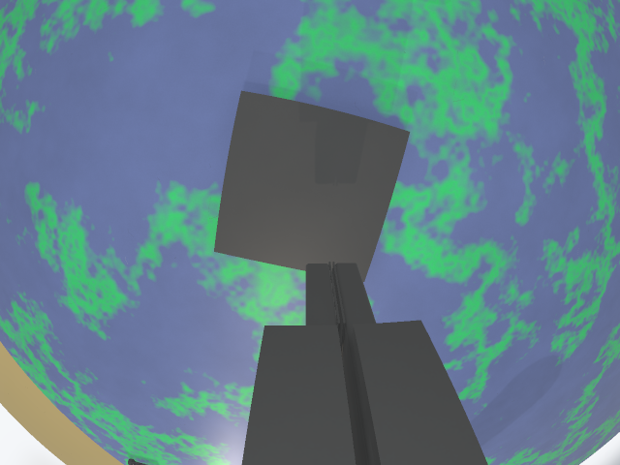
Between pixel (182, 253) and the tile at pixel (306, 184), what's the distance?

9.6 cm.

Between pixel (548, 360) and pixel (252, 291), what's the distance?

33.6 cm.

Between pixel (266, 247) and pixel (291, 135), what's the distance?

6.9 cm.

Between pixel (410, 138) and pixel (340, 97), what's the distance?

4.9 cm.

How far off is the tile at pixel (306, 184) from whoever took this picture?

17.1 cm.

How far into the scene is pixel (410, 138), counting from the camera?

17.0 cm.

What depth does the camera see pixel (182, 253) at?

19.2 cm.

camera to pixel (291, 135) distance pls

16.1 cm.

